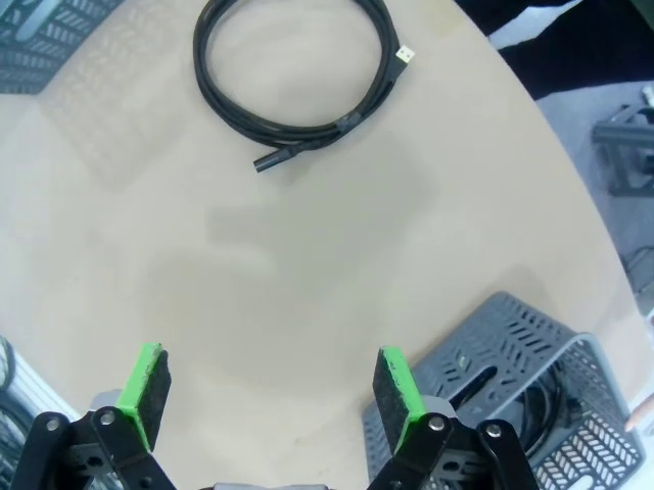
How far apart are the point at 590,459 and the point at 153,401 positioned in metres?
0.518

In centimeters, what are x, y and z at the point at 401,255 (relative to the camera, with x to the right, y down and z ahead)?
(6.5, 0.1, 32.3)

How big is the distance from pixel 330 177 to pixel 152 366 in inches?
8.95

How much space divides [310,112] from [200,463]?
0.395 metres

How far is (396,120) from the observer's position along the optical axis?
294 mm

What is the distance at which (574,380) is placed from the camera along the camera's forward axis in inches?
13.70

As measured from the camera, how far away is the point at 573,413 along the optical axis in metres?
0.354

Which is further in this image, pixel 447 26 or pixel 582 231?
pixel 582 231

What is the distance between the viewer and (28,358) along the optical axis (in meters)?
0.331

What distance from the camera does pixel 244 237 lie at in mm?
311

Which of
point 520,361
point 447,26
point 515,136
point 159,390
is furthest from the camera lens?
point 515,136

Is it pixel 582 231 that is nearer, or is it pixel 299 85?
pixel 299 85

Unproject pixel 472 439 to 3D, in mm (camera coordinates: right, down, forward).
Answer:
(39, 50, 86)

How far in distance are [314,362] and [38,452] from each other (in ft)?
0.964

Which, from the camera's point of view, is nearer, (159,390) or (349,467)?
(159,390)

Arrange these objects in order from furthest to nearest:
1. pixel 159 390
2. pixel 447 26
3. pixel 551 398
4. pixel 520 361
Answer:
pixel 551 398 → pixel 447 26 → pixel 520 361 → pixel 159 390

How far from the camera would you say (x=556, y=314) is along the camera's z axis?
352 millimetres

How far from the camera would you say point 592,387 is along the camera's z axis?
0.300 meters

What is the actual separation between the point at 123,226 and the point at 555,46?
75.0 cm

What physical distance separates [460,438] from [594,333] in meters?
0.403

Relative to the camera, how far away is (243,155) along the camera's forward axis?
0.966ft

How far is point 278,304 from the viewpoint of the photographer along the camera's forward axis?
32.8 cm

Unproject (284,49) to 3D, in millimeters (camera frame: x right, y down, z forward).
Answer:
(-35, -169, 274)
